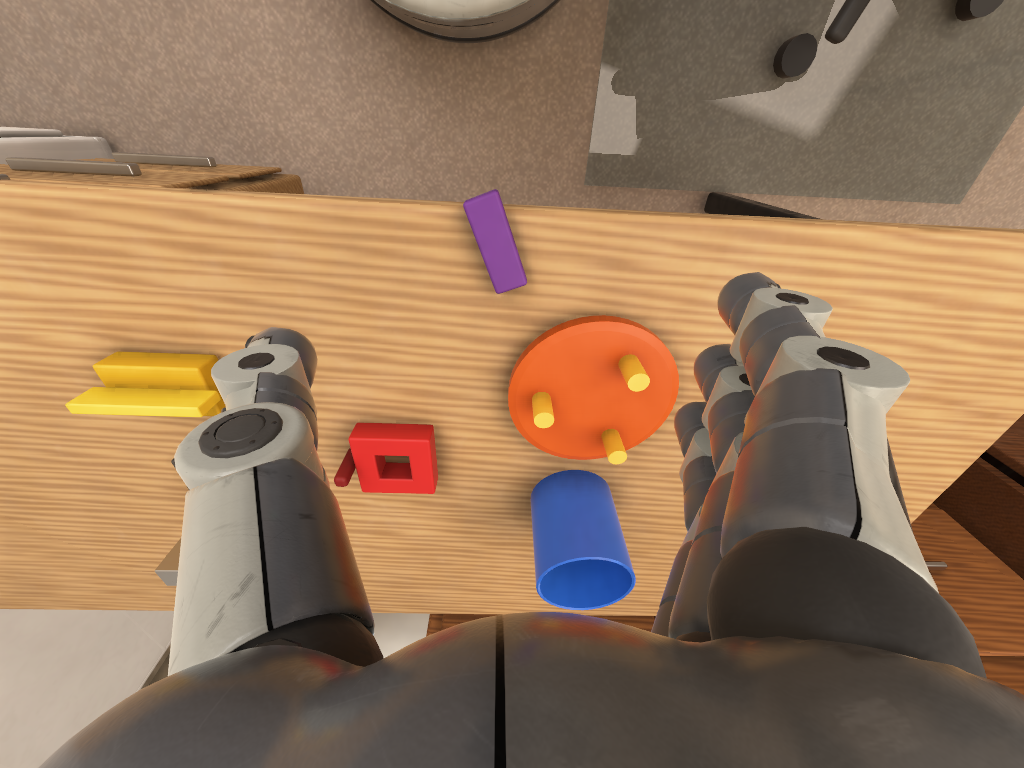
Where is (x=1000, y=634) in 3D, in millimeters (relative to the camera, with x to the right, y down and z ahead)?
(968, 496, 741)

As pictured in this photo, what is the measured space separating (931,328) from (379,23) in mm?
1075

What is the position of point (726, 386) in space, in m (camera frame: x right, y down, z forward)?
(0.075, 0.001, 0.131)

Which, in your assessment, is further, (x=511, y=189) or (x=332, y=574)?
(x=511, y=189)

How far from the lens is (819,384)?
0.237 ft

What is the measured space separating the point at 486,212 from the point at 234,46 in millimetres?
968

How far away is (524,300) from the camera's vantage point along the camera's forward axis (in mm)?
356

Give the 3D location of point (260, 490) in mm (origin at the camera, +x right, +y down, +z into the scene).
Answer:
(-53, 23, 79)

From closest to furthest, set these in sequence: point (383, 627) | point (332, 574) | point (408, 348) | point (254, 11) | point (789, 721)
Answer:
point (789, 721) < point (332, 574) < point (408, 348) < point (254, 11) < point (383, 627)

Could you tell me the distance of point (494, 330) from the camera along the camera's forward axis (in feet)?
1.224

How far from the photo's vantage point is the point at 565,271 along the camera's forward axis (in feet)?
1.119

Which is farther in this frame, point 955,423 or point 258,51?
point 258,51

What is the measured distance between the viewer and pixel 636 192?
38.23 inches

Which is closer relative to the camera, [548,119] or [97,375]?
[97,375]

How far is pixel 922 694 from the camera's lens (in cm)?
2.9

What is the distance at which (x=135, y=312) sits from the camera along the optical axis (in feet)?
1.176

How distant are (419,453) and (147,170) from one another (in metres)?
0.786

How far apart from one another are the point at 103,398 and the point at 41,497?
12.60 inches

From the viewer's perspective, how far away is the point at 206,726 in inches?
1.30

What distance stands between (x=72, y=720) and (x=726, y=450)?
4.931 feet

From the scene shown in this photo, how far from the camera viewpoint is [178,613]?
64 mm

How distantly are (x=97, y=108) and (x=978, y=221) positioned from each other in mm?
2240

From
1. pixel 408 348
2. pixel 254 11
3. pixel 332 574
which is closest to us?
pixel 332 574
